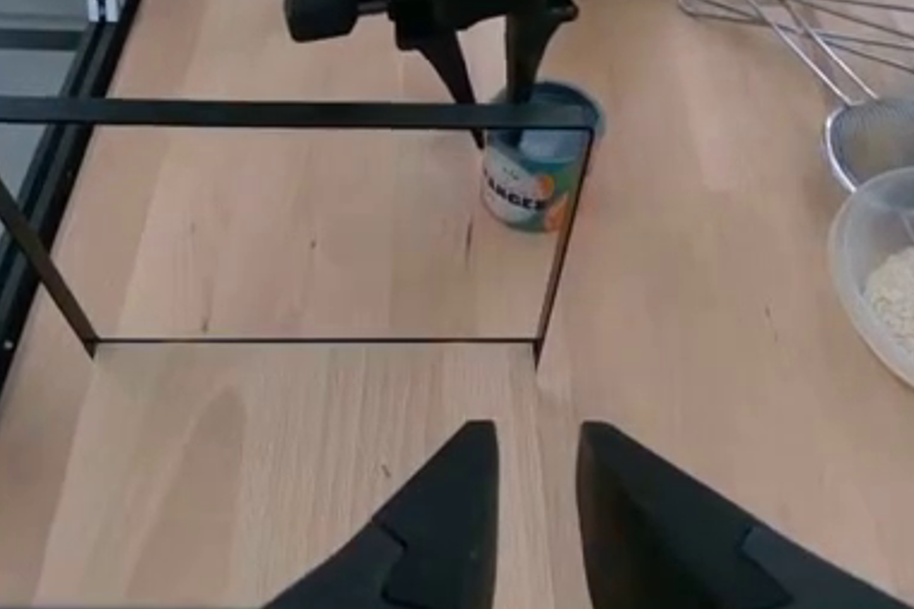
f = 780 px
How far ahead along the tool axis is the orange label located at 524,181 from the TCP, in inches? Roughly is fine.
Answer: 13
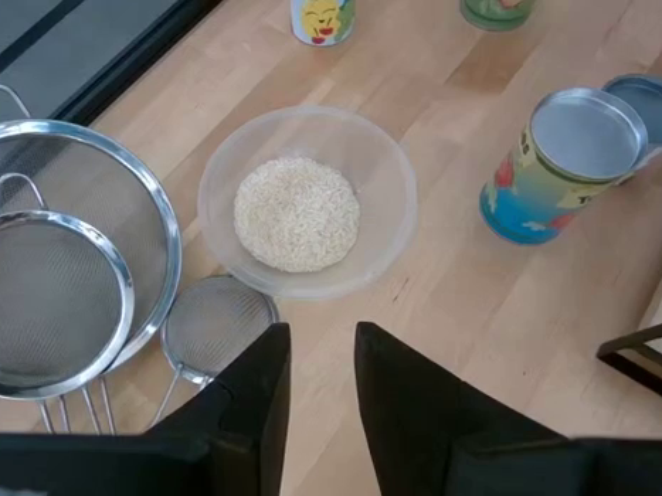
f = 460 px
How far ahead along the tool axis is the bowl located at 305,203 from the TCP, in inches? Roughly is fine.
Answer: 10
